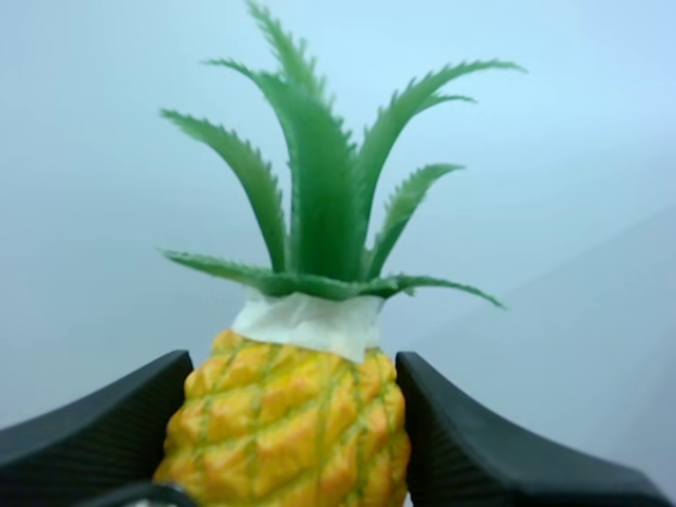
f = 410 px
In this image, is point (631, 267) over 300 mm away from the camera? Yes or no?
Yes.
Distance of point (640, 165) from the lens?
Approximately 369 mm.
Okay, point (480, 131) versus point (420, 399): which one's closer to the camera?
Point (420, 399).
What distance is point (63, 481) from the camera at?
Approximately 71 mm.
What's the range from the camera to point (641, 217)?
Approximately 375 mm.
